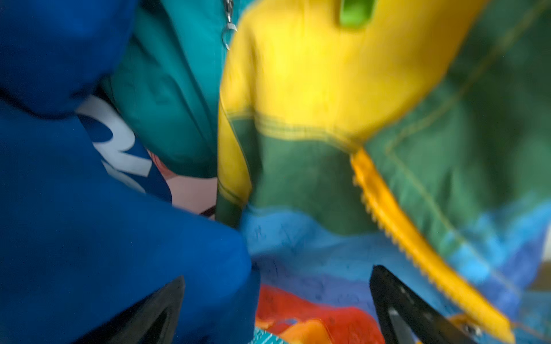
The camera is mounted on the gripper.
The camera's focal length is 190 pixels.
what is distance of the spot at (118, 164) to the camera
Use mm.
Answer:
Close to 238 mm.
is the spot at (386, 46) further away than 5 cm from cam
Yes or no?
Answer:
yes
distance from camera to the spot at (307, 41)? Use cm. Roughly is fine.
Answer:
Close to 9 cm.
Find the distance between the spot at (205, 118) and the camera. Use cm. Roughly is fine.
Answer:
About 25 cm.
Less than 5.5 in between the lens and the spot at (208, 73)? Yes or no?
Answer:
no
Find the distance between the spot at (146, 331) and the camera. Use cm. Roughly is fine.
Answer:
The spot at (146, 331) sits about 7 cm away.
